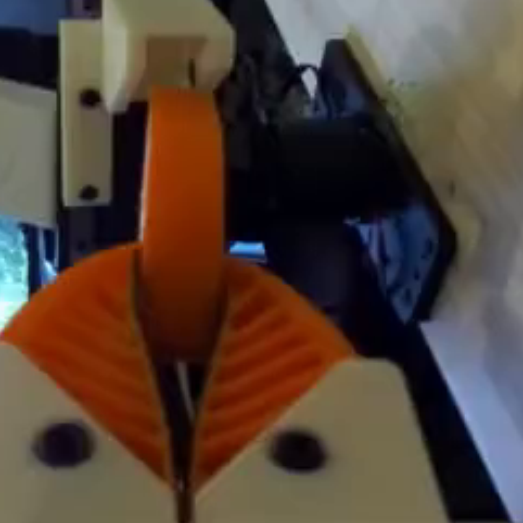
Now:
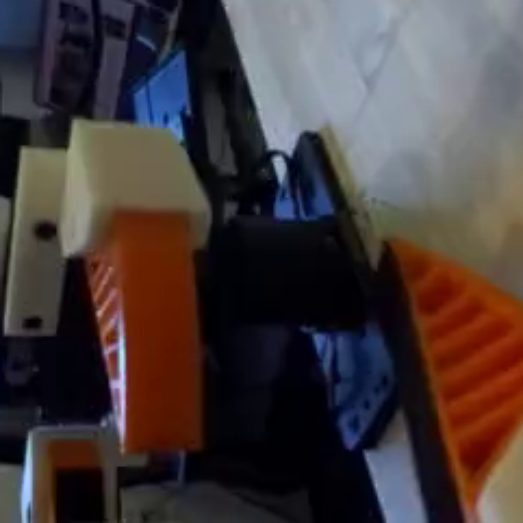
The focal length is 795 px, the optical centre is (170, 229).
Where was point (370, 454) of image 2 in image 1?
[425, 325]
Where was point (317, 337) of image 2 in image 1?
[363, 227]
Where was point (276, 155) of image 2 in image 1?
[305, 69]
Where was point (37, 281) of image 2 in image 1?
[88, 151]
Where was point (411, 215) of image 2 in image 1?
[438, 86]
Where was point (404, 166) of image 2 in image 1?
[426, 42]
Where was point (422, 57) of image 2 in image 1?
out of view
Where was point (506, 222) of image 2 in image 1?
out of view
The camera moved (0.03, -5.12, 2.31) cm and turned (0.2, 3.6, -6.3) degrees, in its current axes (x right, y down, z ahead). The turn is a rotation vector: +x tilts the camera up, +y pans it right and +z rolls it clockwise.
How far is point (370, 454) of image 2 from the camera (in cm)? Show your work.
Match in image 1: (425, 325)
Lens distortion: small
Corrected for the turn = (425, 325) rotated by (-0.2, -3.6, 6.3) degrees = (359, 350)
Disparity in y = 350 - 454 = -104 px
Pixels from centre = 350 - 229 = 121 px
Depth = (focal length * move down - pixels from centre * move ahead) / disparity = (795 * (-5.12) - 121 * 2.31) / (-104) = (-4070.4 - 279.51) / (-104) = -4349.91 / (-104) = 41.8 cm
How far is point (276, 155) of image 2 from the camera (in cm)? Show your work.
Match in image 1: (305, 69)
Lens distortion: small
Corrected for the turn = (305, 69) rotated by (-0.2, -3.6, 6.3) degrees = (270, 86)
Disparity in y = 86 - 155 = -69 px
Pixels from centre = 86 - 229 = -143 px
Depth = (focal length * move down - pixels from centre * move ahead) / disparity = (795 * (-5.12) - (-143) * 2.31) / (-69) = (-4070.4 - (-330.33)) / (-69) = -3740.07 / (-69) = 54.2 cm
